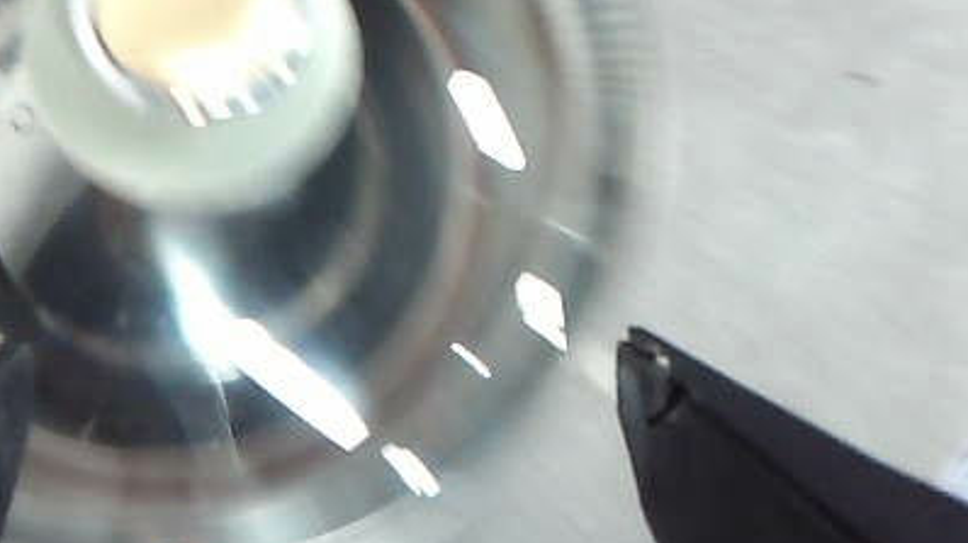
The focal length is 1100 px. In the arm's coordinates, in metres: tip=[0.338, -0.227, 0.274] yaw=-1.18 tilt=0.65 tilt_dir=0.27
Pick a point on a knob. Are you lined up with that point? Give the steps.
Knob: pixel (190, 45)
Spot straight below the gripper: (254, 436)
Offset right in the picture ~ -0.019 m
Offset up in the picture ~ 0.069 m
Picture right, in the arm's axes = (cos(yaw), sin(yaw)) = (cos(-1.18), sin(-1.18)) = (0.381, -0.925)
Picture up, in the arm's axes = (-sin(yaw), cos(yaw)) = (0.925, 0.381)
Move = offset right * picture right + offset up * picture up = -0.019 * (0.381, -0.925) + 0.069 * (0.925, 0.381) = (0.057, 0.044) m
Goal = tip + move = (0.338, -0.227) + (0.057, 0.044) = (0.395, -0.183) m
Distance to move = sqrt(0.057**2 + 0.044**2) = 0.072 m
Lined up (within 0.02 m)? 0.072 >= 0.02, so no
